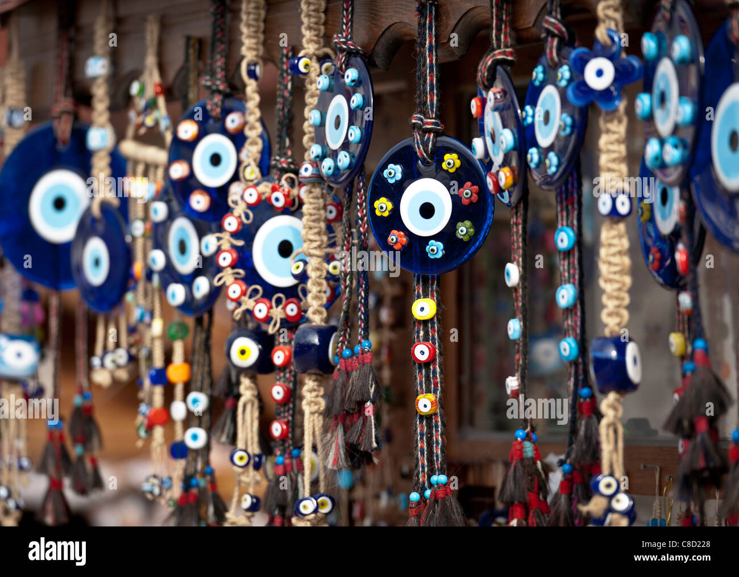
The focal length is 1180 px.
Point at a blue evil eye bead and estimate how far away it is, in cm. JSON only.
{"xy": [552, 123], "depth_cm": 63.8}
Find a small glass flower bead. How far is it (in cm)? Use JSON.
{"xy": [602, 73], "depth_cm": 61.2}
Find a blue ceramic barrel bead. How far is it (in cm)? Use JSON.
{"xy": [615, 364], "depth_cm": 61.4}
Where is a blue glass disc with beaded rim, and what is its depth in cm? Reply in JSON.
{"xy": [275, 253], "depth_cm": 73.6}
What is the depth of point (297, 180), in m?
0.743
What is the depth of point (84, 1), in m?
0.869
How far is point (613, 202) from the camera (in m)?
0.624
